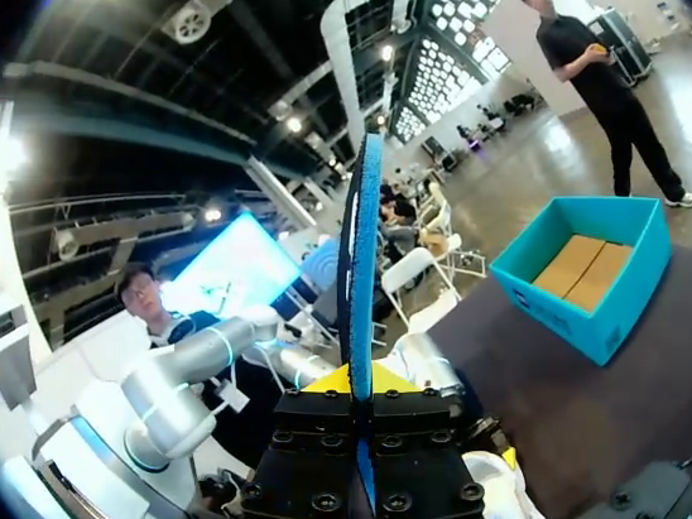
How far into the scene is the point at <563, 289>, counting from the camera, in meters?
Around 0.48 m
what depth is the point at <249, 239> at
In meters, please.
Around 1.86 m
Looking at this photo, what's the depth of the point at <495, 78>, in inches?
Around 214 in
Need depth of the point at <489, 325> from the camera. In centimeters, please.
Around 64 cm
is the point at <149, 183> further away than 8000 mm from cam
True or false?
False
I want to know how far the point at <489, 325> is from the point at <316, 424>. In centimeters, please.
Around 70 cm
